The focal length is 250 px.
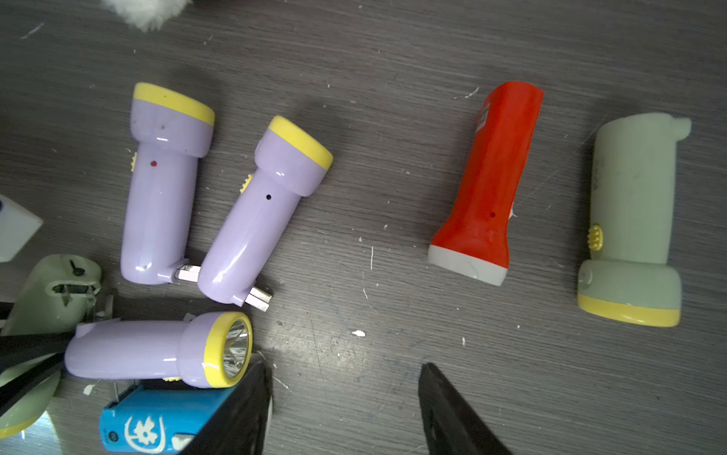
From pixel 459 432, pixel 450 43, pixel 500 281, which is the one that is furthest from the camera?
pixel 450 43

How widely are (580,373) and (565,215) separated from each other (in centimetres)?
11.2

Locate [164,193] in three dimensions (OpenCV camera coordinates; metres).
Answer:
(-0.120, -0.022, 0.165)

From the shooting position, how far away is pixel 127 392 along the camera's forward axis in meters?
0.191

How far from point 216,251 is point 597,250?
257 millimetres

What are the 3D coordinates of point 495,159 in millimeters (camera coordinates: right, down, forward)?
(90, -40, 157)

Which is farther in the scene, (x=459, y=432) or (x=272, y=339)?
(x=272, y=339)

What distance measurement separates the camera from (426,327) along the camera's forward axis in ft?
0.647

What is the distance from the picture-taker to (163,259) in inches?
6.76

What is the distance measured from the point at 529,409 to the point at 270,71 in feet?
1.026

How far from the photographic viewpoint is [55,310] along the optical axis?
0.171 m

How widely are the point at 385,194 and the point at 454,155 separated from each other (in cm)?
5.8

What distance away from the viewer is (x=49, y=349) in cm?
17.0

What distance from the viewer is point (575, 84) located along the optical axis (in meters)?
0.184

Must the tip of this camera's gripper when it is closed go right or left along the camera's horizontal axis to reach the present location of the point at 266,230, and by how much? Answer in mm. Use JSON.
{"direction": "left", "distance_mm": 55}

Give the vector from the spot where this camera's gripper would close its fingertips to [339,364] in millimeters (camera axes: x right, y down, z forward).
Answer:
(-9, 49, 107)

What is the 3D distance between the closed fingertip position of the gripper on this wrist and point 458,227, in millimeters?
106

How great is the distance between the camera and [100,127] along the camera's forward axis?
0.667 ft

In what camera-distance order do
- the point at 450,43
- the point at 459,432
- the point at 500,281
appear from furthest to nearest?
the point at 450,43, the point at 500,281, the point at 459,432

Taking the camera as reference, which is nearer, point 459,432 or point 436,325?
point 459,432

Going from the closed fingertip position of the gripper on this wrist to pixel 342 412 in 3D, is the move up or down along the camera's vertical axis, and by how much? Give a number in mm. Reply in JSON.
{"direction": "down", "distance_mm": 86}

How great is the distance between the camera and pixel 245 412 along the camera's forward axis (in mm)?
73

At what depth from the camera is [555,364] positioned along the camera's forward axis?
193mm

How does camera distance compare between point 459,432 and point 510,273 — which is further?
point 510,273

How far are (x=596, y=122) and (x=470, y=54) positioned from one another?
102mm

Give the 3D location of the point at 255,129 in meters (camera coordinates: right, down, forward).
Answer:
(-0.073, -0.072, 0.197)

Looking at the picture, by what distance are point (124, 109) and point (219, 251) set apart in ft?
0.469
